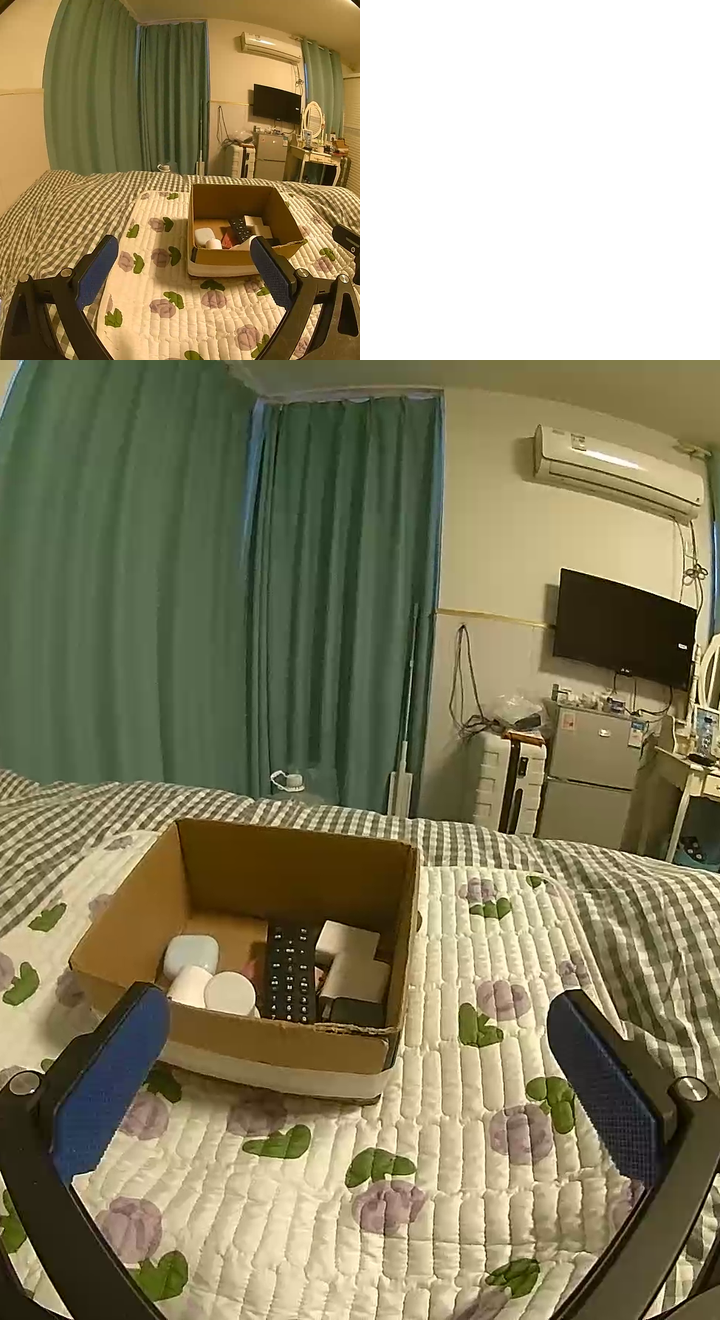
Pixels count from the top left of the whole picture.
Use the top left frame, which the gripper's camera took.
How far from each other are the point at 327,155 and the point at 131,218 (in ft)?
7.54

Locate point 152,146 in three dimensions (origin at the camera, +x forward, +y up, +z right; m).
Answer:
(2.280, 0.464, -0.372)

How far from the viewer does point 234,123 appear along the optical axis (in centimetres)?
203.5

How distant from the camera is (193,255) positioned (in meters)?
0.25

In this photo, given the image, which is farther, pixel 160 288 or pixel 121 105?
pixel 121 105

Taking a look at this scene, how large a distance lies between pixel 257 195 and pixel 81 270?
16.63 inches

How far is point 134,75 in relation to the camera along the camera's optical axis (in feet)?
5.97

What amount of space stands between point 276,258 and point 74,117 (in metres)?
1.24

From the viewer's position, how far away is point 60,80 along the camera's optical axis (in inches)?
27.85

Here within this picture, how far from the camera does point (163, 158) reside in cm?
233.0

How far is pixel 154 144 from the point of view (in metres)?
2.28

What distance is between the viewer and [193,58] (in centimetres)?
183.9

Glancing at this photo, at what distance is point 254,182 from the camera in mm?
627

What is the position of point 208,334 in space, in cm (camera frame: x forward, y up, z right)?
(17.7, -23.5, 4.1)

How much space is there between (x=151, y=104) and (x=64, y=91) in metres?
1.45

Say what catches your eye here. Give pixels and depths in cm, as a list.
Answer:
- floral quilt [162, 299]: 23.8 cm
- cardboard box [223, 259]: 24.6 cm

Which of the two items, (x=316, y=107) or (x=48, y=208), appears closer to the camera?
(x=48, y=208)

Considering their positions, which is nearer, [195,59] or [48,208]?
[48,208]
